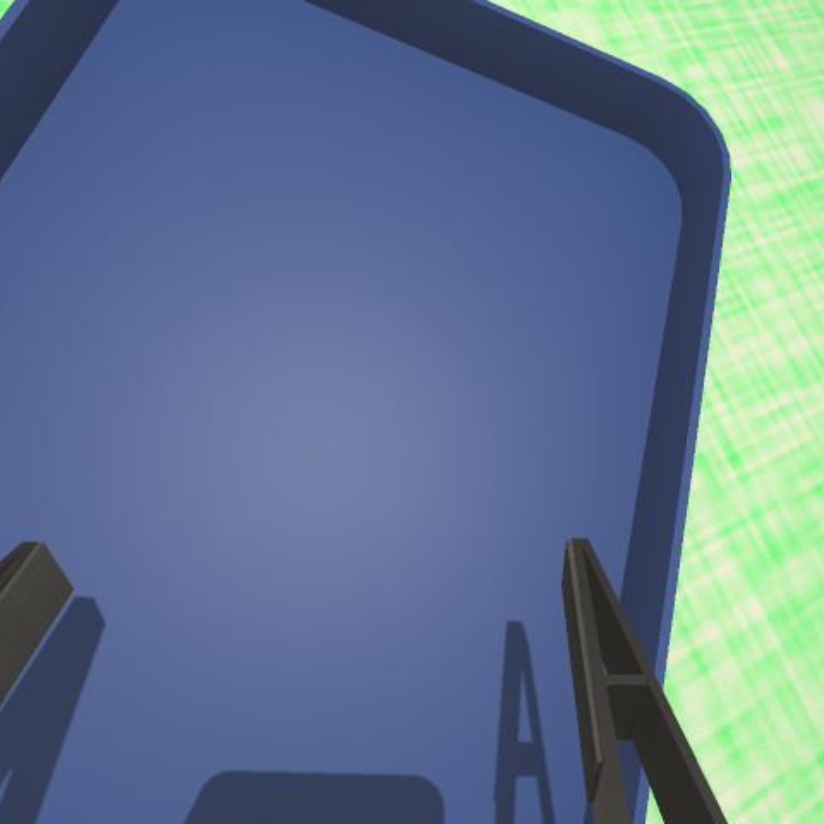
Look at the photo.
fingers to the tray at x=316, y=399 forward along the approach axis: 7 cm
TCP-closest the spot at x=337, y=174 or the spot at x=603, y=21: the spot at x=337, y=174
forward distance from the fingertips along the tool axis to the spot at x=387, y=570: 3 cm
